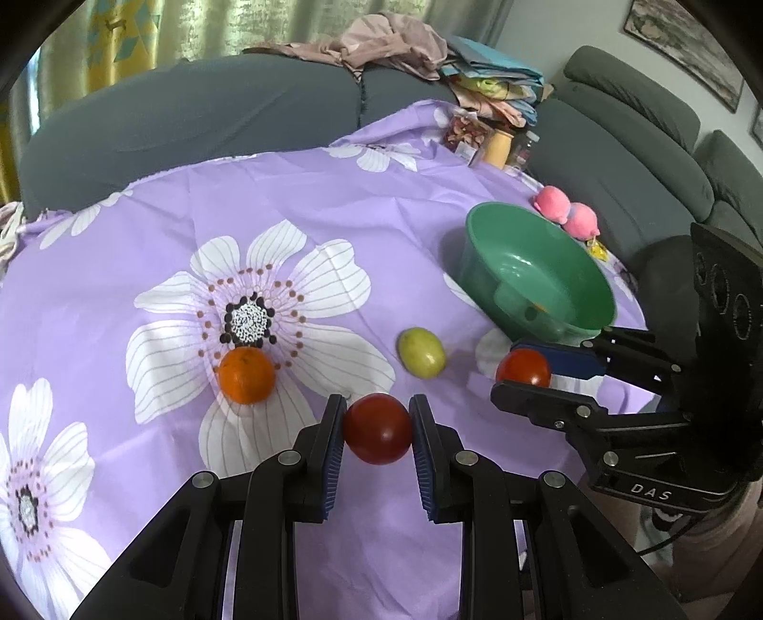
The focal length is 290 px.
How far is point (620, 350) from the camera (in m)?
0.128
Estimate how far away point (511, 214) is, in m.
0.334
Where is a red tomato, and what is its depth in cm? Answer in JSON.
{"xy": [378, 428], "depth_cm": 10.0}
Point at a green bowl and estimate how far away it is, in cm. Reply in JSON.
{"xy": [501, 229], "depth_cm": 34.5}
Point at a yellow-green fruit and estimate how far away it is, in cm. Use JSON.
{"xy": [422, 353], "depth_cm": 22.6}
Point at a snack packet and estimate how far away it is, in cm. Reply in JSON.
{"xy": [482, 139], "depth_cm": 54.9}
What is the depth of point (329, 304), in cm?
25.7
